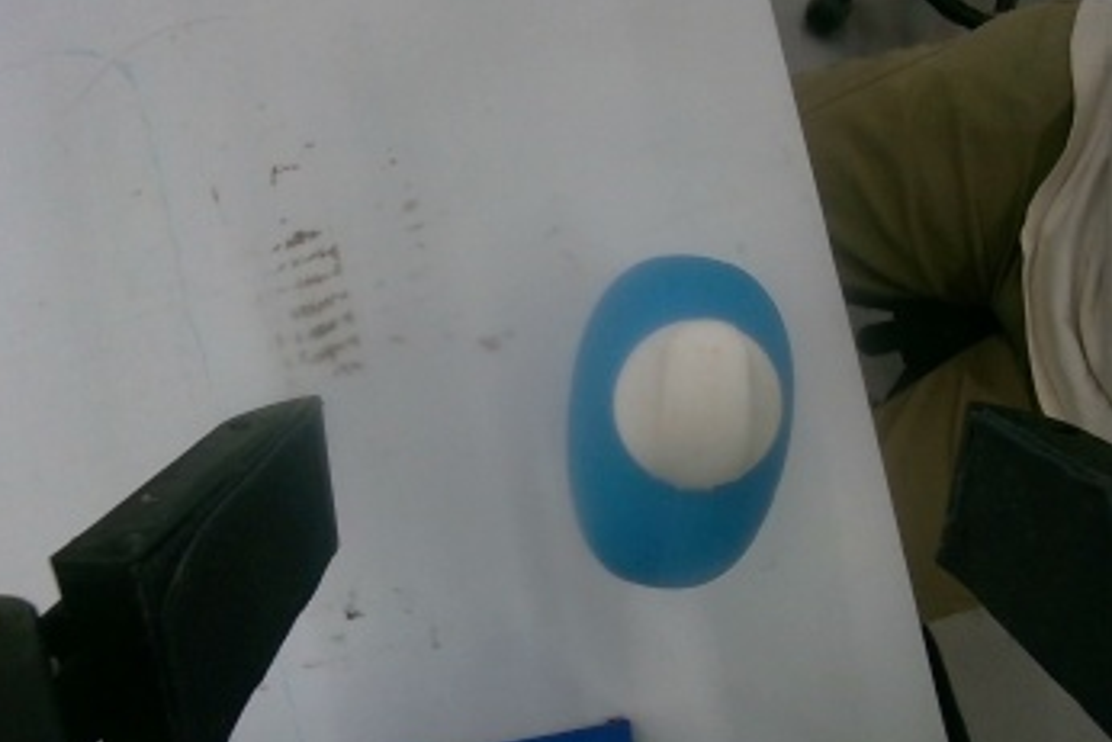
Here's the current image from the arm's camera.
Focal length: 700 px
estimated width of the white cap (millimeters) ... 32
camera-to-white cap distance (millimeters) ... 129
